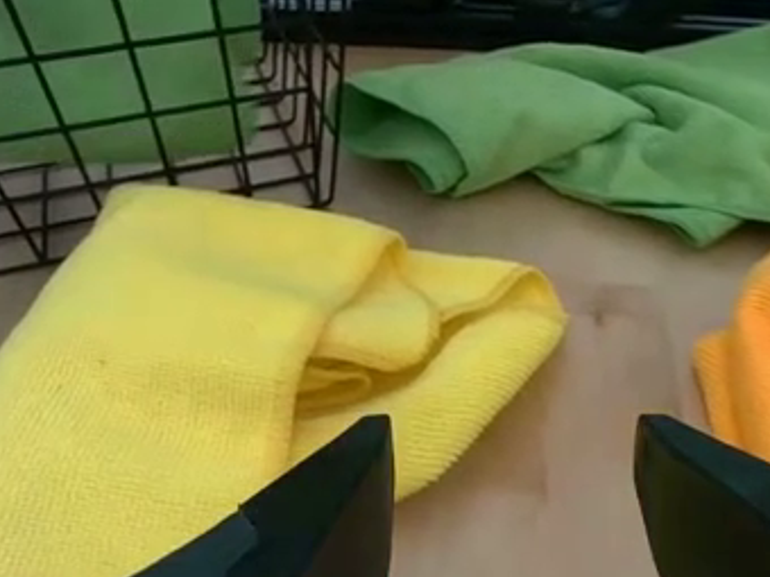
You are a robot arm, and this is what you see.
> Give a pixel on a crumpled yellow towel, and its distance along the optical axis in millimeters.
column 236, row 349, 210 mm
